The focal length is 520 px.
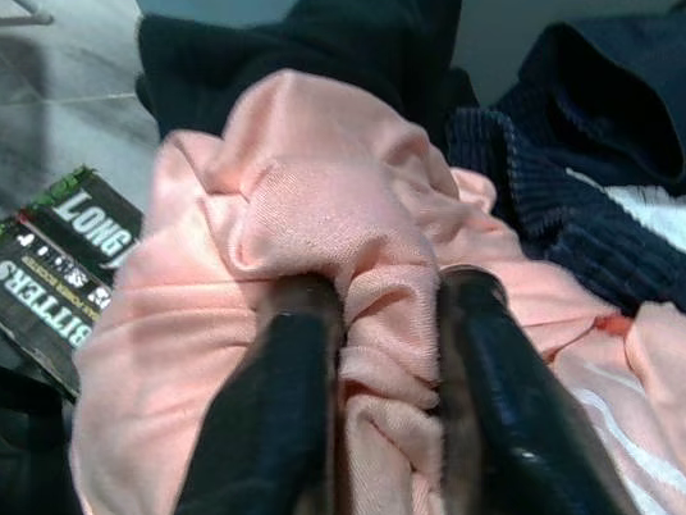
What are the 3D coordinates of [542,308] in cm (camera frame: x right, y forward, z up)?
(4.4, 11.4, -1.1)

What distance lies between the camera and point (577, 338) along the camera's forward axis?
4.45 inches

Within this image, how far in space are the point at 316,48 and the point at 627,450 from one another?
120 mm

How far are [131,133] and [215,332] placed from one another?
79.2 centimetres

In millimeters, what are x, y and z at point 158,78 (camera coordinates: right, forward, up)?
(-53, 147, 51)

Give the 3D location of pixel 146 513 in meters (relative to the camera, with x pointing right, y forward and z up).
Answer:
(-0.033, 0.085, -0.043)

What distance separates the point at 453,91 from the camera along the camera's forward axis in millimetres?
190

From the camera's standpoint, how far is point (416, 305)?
83 mm

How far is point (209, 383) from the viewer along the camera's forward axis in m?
0.093

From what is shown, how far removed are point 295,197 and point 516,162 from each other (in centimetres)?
10.7

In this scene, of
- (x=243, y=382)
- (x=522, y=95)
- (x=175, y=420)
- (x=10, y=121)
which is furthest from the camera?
(x=10, y=121)

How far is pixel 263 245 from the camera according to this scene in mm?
93

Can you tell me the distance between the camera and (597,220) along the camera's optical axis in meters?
0.151

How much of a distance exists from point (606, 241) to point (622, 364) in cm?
4.6

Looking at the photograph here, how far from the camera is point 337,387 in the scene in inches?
2.71

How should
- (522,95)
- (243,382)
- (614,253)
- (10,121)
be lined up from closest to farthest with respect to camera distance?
(243,382) → (614,253) → (522,95) → (10,121)

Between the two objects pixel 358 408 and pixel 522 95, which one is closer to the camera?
pixel 358 408

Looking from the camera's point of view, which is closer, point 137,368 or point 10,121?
point 137,368

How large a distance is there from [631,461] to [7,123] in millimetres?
924

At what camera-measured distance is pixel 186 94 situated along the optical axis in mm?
141

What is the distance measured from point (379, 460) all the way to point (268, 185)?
53 millimetres

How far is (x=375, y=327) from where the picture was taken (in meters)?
0.083

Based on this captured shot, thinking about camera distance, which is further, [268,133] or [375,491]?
[268,133]
